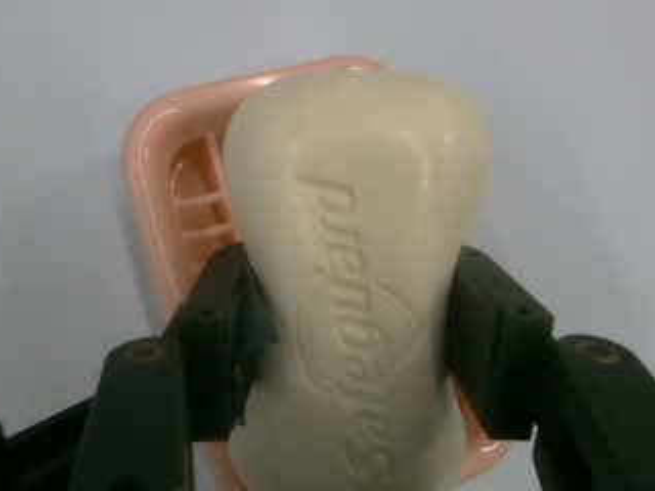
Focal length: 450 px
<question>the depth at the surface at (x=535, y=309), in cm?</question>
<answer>approx. 7.5 cm</answer>
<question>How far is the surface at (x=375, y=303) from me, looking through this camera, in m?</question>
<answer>approx. 0.082 m</answer>
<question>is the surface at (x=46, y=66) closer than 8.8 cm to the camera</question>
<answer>no</answer>
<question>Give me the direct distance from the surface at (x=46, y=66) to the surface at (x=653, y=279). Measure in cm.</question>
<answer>approx. 23.9 cm</answer>
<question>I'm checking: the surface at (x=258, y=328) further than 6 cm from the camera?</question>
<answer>yes</answer>
